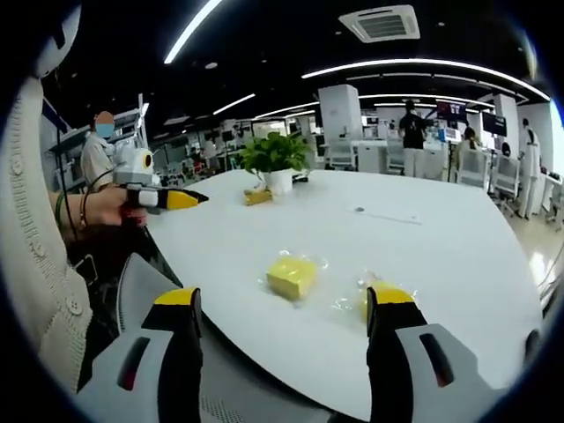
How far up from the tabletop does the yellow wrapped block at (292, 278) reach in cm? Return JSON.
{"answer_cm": 4.2}
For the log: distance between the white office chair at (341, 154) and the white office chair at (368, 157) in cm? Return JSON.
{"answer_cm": 61.5}
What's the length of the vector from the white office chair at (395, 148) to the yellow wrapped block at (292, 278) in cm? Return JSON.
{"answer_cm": 329.2}
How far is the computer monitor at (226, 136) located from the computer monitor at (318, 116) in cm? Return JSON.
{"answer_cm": 300.5}
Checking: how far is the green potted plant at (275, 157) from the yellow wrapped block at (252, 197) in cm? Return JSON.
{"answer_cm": 22.1}
